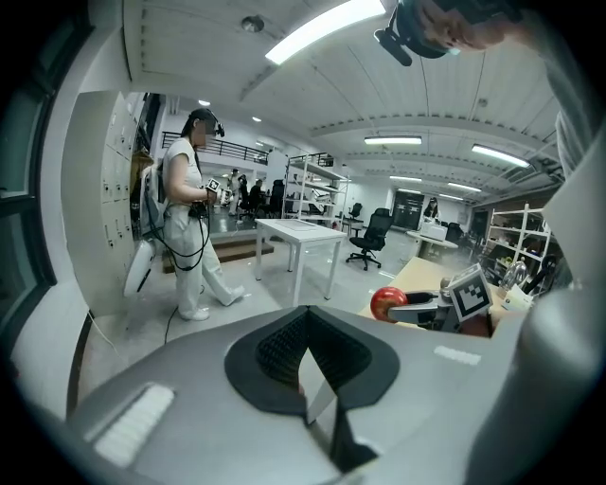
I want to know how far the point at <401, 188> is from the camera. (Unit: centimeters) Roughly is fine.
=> Looks like 487 centimeters.
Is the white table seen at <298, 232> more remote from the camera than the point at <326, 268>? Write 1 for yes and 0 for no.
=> 0
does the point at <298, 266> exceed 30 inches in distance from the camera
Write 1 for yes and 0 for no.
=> 1
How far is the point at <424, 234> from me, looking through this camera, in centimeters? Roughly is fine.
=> Looks like 207 centimeters.
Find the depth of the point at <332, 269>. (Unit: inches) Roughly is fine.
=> Its depth is about 55 inches.
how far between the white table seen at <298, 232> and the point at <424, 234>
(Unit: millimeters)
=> About 2327 millimeters apart.
